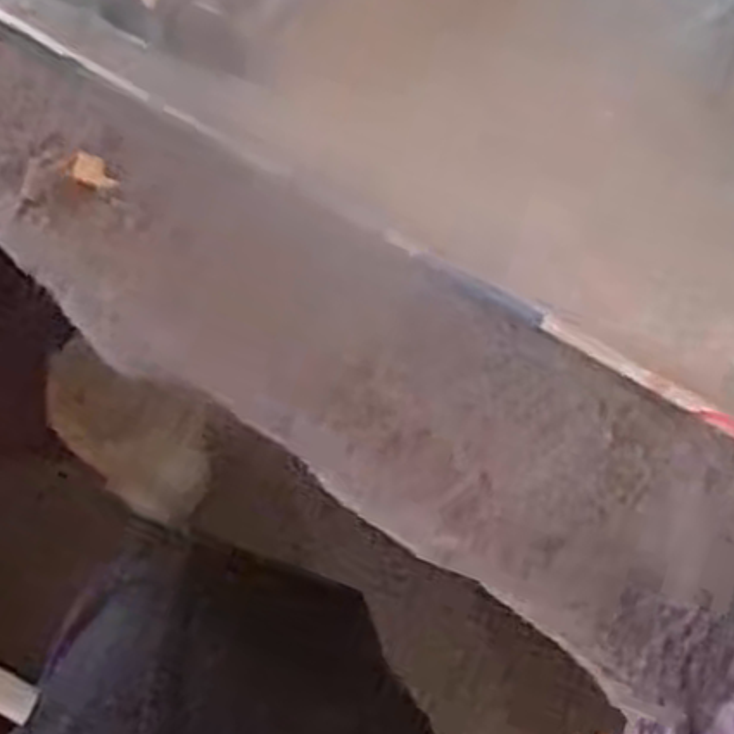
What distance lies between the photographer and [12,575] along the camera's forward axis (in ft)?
2.909

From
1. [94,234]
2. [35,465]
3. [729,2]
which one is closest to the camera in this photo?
[94,234]

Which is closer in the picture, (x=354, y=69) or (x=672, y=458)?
(x=672, y=458)

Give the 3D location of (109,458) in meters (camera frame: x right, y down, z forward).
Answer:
(-0.143, 0.051, 0.741)

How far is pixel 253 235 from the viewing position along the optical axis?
362mm

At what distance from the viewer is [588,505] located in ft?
1.101

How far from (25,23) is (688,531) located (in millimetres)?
239

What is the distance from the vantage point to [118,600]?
47.3 centimetres

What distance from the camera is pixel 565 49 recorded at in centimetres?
39.4

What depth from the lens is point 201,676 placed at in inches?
16.56

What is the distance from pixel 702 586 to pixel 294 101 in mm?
177

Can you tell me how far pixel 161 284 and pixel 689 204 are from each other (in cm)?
15.2

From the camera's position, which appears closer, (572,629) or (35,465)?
(572,629)

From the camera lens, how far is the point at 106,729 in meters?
0.418

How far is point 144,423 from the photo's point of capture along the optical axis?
0.746m

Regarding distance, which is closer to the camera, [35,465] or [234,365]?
[234,365]

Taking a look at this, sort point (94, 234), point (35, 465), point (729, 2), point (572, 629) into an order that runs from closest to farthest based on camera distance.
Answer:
point (572, 629) < point (94, 234) < point (729, 2) < point (35, 465)

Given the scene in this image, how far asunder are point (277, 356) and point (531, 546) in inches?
3.33

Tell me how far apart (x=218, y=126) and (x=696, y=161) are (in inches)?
5.51

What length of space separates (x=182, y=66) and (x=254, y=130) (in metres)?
0.030

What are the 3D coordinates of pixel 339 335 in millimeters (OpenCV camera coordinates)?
(-7, -8, 353)

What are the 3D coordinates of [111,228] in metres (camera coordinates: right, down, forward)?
(-0.069, -0.038, 0.362)

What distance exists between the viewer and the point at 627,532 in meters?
0.332
